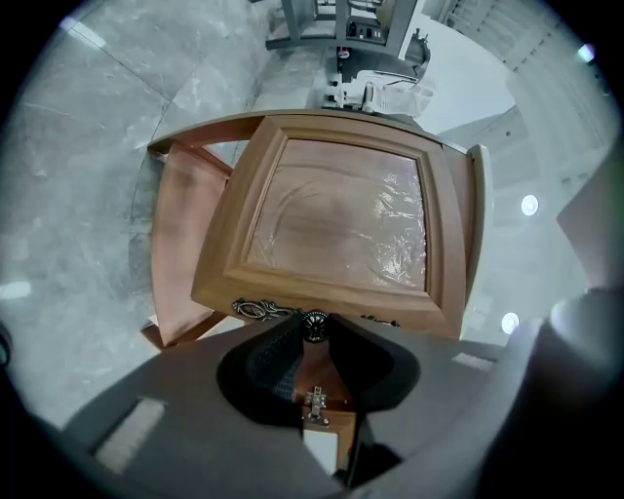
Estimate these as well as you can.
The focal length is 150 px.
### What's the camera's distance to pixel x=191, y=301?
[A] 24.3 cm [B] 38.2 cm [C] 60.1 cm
B

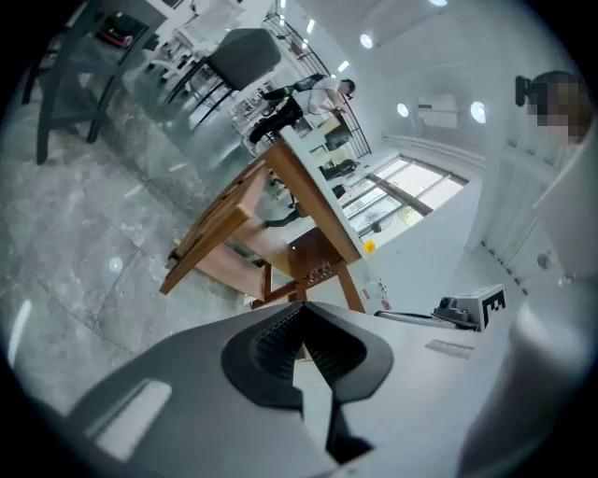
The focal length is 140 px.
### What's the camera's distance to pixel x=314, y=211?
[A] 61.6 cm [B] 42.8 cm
B

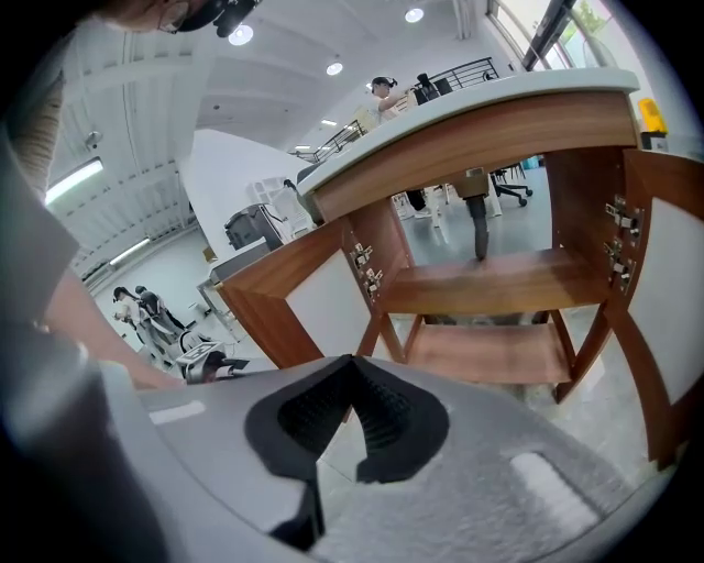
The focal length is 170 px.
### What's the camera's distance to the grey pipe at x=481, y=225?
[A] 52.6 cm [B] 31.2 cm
B

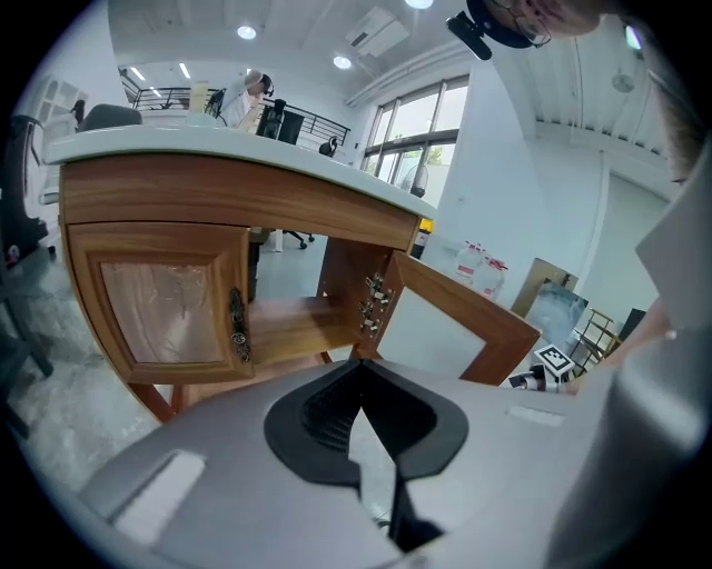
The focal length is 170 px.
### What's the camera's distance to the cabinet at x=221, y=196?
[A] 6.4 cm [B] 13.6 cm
B

